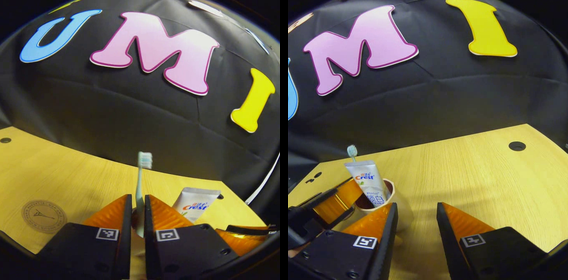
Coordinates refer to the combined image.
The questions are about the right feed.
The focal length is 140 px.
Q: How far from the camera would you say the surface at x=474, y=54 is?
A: The camera is 29.5 cm from the surface at x=474, y=54.
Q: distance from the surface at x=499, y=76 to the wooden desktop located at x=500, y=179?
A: Estimated: 33.5 cm.
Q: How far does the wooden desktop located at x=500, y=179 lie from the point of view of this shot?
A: It's roughly 25.2 cm from the lens.
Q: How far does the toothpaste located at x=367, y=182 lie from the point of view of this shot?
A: Roughly 15.4 cm.
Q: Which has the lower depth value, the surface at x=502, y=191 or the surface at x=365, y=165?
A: It looks like the surface at x=365, y=165 is nearer.
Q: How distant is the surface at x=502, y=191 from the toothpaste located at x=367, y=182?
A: 24.5 cm
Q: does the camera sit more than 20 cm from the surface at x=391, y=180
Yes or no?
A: yes
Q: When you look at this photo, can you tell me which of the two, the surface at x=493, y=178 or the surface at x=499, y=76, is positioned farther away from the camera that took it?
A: It would be the surface at x=499, y=76.
